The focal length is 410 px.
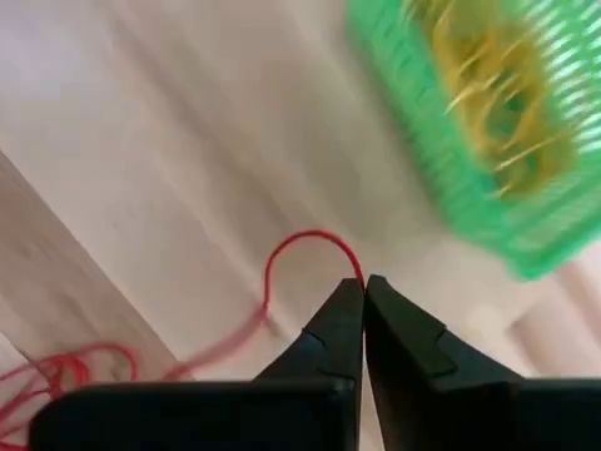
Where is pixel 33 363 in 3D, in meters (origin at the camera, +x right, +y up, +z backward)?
(-0.110, -0.057, -0.175)

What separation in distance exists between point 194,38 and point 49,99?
6.6 cm

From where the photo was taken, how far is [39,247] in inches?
6.90

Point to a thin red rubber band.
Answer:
(316, 233)

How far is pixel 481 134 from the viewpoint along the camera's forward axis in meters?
0.200

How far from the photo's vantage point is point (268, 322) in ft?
0.631

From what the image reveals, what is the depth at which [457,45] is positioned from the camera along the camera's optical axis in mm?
196

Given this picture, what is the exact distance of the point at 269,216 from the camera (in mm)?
192

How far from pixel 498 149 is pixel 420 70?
7.7cm

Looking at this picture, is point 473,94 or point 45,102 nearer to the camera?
point 45,102

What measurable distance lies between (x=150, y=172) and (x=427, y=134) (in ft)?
0.402

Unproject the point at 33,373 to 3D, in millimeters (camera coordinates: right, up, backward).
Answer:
(-110, -61, -175)

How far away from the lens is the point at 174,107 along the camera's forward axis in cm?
18.5

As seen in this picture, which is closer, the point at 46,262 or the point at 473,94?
the point at 46,262

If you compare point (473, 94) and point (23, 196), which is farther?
point (473, 94)

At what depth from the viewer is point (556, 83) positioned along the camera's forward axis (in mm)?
203

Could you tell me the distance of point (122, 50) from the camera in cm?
18.1

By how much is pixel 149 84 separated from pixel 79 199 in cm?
5.8
